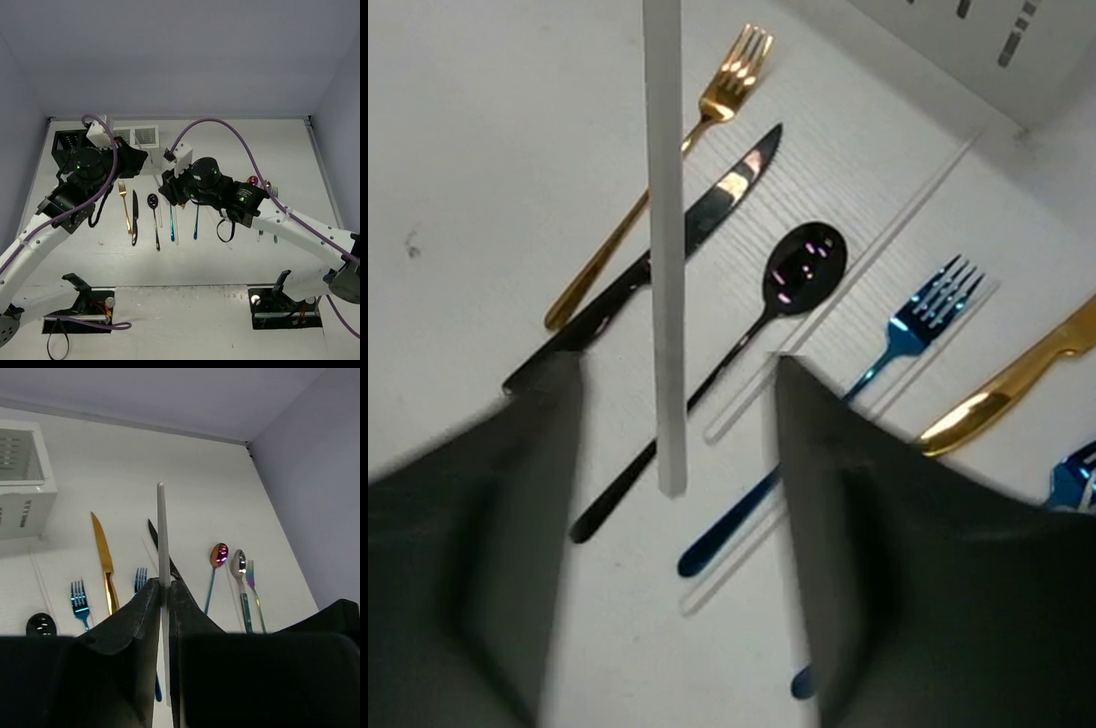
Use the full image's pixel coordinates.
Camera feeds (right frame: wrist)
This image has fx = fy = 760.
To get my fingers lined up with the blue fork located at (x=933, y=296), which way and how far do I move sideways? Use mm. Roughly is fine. Right: 133 millimeters.
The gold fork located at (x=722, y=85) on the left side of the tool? No.
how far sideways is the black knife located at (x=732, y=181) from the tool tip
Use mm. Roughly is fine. Right: 30 millimeters.
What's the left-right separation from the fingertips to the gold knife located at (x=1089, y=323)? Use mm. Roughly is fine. Right: 209 millimeters.
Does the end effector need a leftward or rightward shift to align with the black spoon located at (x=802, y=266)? Right.
